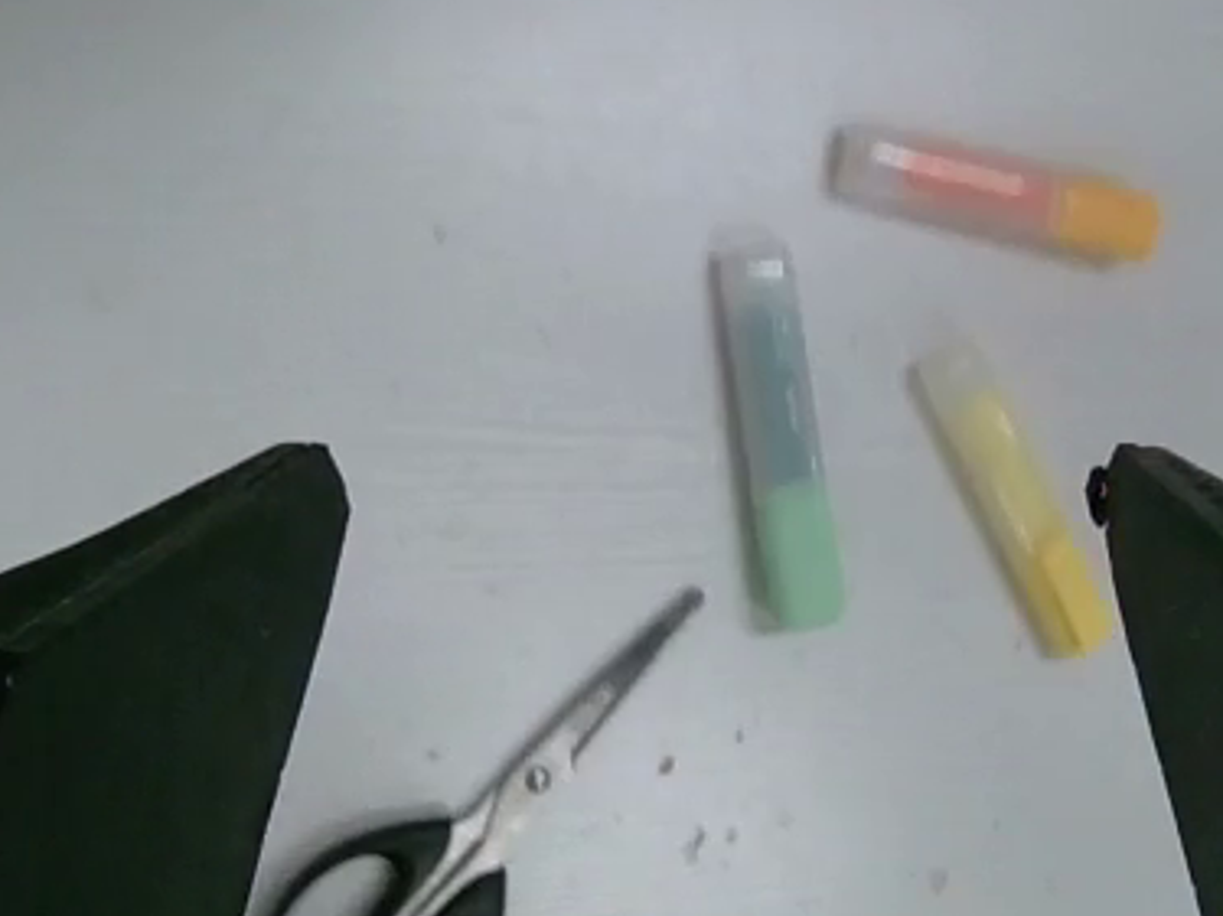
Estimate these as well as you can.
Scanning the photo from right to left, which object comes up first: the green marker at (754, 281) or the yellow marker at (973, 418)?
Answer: the yellow marker
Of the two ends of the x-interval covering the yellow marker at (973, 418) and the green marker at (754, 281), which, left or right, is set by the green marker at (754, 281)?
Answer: left
